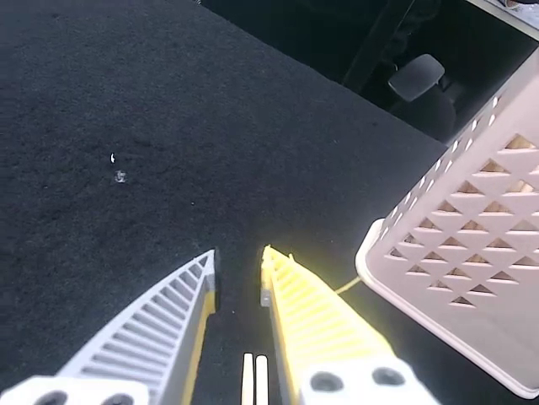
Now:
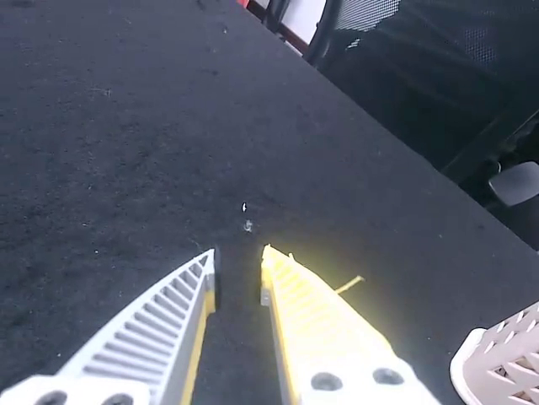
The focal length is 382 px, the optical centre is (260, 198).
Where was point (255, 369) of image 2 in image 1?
hidden
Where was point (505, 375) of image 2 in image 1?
[399, 254]
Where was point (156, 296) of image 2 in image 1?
on the gripper
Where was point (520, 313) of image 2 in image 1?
[408, 194]
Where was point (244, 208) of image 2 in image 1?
[113, 159]
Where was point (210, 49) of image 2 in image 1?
out of view
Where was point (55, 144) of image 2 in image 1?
out of view
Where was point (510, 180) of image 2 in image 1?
[408, 77]
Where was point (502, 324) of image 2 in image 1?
[395, 209]
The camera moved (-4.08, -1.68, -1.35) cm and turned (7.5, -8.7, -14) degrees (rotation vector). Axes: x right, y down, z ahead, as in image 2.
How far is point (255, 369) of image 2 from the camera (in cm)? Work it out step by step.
Same point in image 1: hidden, so can't triangulate
Depth by eye ≈ 20.7 cm
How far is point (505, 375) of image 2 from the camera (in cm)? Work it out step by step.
Same point in image 1: (399, 254)
Lens distortion: small
Without the rotation = (399, 254) rotated by (-7.5, 8.7, 14) degrees = (448, 355)
Parallax in x = 448 - 505 = -57 px
Pixels from centre = 448 - 260 = 188 px
Depth = (focal length * move right - pixels from centre * move ahead) / parallax = (382 * (-4.08) - 188 * (-1.35)) / (-57) = (-1558.56 - (-253.8)) / (-57) = -1304.76 / (-57) = 22.9 cm
